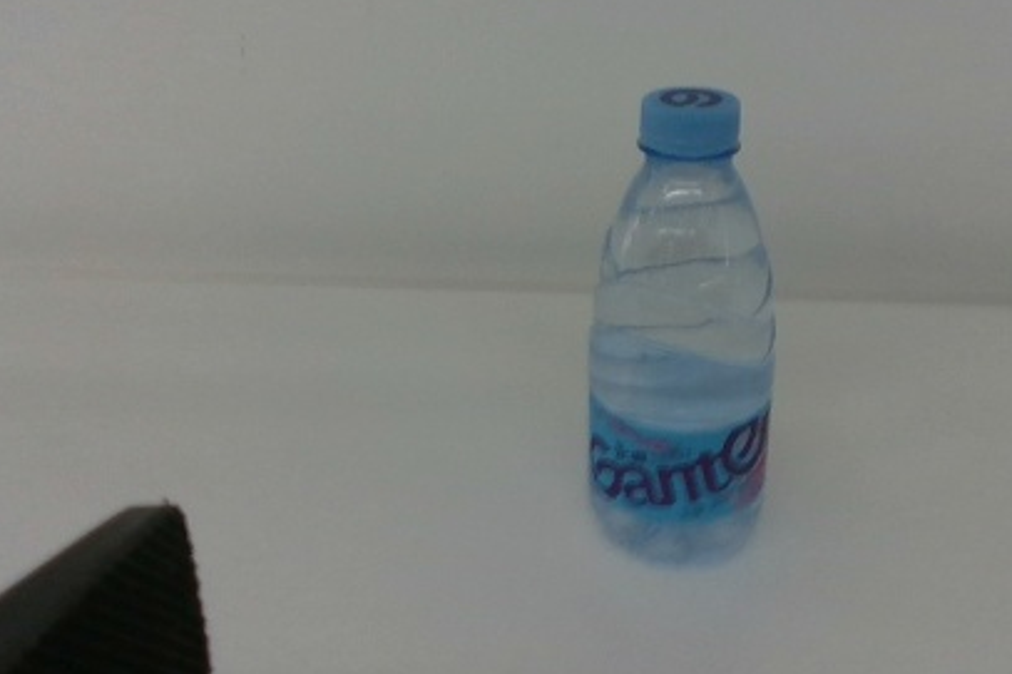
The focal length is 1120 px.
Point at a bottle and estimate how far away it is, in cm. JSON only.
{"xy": [685, 317], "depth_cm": 34.9}
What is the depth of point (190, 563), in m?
0.122
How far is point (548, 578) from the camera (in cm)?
39.8
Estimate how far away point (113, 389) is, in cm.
51.5
